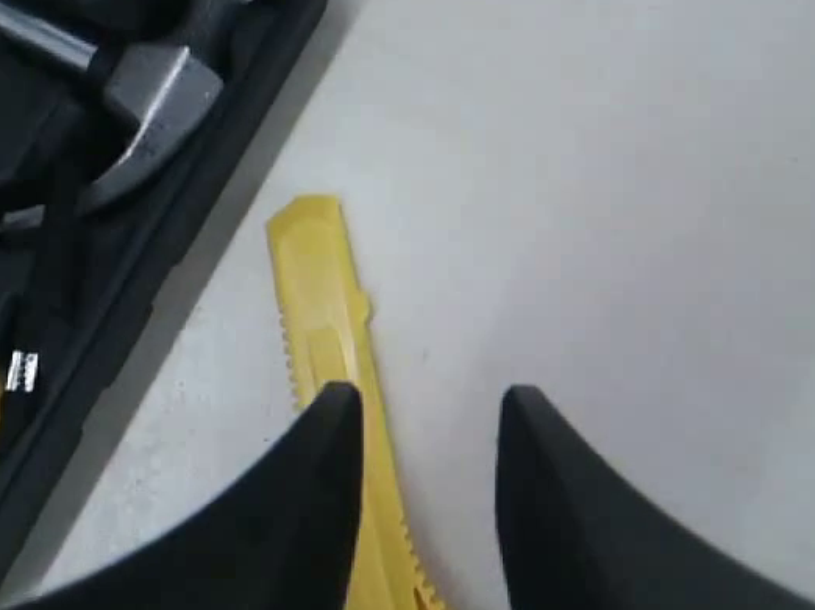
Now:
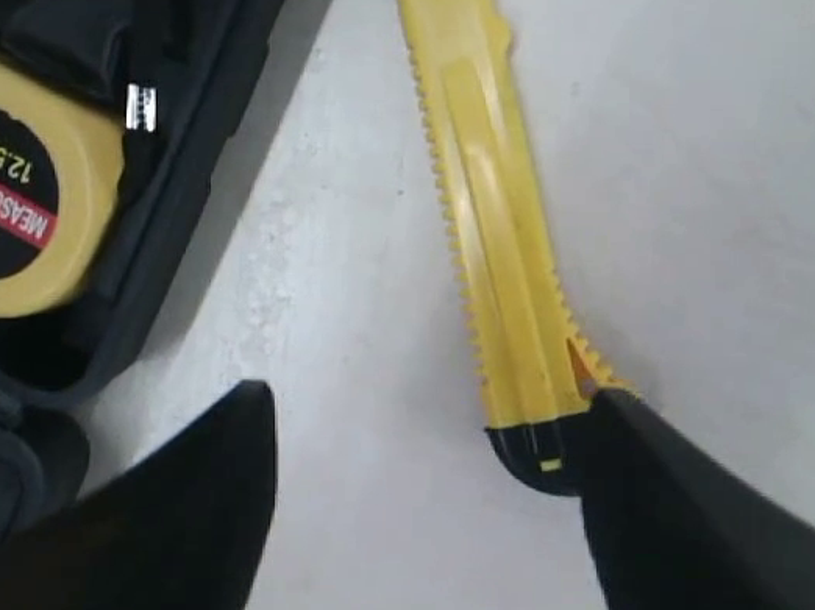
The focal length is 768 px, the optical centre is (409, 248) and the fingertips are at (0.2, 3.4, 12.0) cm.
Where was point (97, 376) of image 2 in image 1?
out of view
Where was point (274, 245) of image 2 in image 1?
[139, 489]
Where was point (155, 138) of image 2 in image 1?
[33, 394]
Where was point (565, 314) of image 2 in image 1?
[413, 563]
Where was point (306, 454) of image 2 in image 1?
out of view
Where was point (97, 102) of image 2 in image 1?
out of view
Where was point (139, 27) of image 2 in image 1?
[32, 292]
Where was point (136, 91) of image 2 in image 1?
[20, 357]
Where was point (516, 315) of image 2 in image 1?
[366, 565]
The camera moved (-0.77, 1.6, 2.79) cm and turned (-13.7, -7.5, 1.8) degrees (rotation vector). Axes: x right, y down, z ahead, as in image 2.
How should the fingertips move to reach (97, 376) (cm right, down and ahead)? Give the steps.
Match in image 1: out of view, so can't triangulate
Estimated depth: about 18.6 cm
Right of the camera = (x - centre x) * depth / focal length = (97 - 409) * 18.6 / 768 = -7.6 cm
Down from the camera = (y - centre y) * depth / focal length = (376 - 248) * 18.6 / 768 = 3.1 cm
From the fingertips = (right, down, depth) - fingertips = (-7.6, 3.1, 18.6) - (0.2, 3.4, 12.0) = (-7.8, -0.3, 6.6) cm
If I closed now, would that point be between the fingertips? no
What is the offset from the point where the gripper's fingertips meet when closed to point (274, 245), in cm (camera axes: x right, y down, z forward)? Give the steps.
Match in image 1: (139, 489)
Lens distortion: small
Without the rotation = (139, 489) rotated by (13.7, 7.5, -1.8) degrees = (261, 299)
Disparity in y = 299 - 245 = 54 px
Pixels from centre = 299 - 248 = 51 px
Depth = (focal length * move down - pixels from centre * move ahead) / disparity = (768 * 1.6 - 51 * 2.79) / 54 = (1228.8 - 142.29) / 54 = 1086.51 / 54 = 20.1 cm
Right of the camera = (x - centre x) * depth / focal length = (274 - 409) * 20.1 / 768 = -3.5 cm
Down from the camera = (y - centre y) * depth / focal length = (245 - 248) * 20.1 / 768 = -0.1 cm
From the fingertips = (right, down, depth) - fingertips = (-3.5, -0.1, 20.1) - (0.2, 3.4, 12.0) = (-3.7, -3.5, 8.1) cm
If I closed now, would that point be between the fingertips? no
